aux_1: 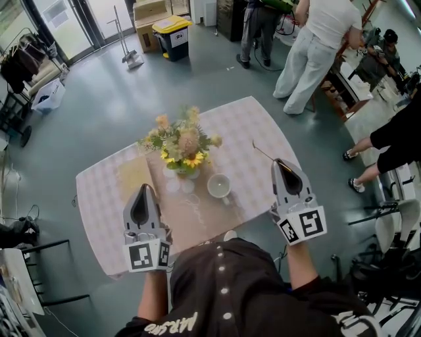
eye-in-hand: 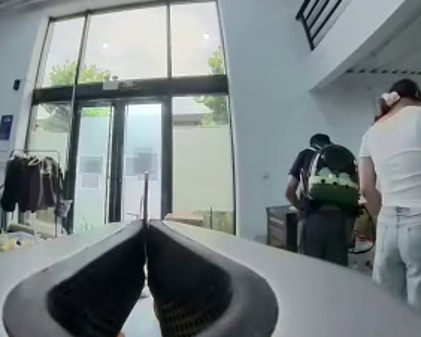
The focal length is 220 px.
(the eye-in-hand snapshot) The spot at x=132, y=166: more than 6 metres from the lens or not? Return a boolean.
False
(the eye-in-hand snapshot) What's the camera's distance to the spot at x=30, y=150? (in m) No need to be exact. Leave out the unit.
3.0
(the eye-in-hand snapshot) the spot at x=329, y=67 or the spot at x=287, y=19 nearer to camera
spot at x=329, y=67
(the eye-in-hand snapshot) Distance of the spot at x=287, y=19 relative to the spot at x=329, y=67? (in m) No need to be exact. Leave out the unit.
1.3
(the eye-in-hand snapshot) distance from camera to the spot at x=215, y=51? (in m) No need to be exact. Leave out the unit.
3.4
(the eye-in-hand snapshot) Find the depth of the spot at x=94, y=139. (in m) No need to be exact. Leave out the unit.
3.2
